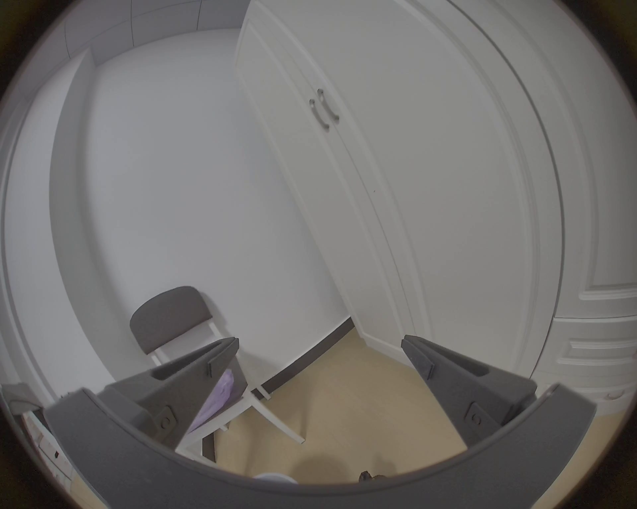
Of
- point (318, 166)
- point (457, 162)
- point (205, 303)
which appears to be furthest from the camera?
point (205, 303)

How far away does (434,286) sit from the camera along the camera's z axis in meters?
0.390

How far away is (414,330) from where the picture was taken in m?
0.523

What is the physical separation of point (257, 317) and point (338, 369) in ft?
1.773

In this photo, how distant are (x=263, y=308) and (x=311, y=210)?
0.560m

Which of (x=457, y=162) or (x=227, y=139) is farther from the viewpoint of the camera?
(x=227, y=139)

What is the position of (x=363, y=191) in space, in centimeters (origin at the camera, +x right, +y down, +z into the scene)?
(12.3, -17.2, 43.9)

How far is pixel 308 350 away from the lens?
97.9 centimetres

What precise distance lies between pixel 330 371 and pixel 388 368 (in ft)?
1.079

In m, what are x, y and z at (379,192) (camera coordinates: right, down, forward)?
(0.154, -0.156, 0.400)

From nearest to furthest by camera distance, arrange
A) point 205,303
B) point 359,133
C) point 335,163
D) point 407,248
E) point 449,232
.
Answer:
point 449,232
point 359,133
point 407,248
point 335,163
point 205,303

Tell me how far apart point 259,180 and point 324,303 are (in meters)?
0.825

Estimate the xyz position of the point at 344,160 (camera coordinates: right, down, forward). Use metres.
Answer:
(0.072, -0.261, 0.433)

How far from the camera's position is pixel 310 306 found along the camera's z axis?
0.999 meters

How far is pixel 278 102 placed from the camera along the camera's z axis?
499mm

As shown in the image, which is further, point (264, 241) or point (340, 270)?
point (264, 241)

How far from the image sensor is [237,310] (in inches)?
31.58

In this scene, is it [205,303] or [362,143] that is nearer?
[362,143]

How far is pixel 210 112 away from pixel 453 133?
1186 millimetres

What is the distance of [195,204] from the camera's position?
2.353ft

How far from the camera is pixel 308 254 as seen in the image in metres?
1.012

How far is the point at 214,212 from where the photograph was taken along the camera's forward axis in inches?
30.04

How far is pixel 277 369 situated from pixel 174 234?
0.915 m
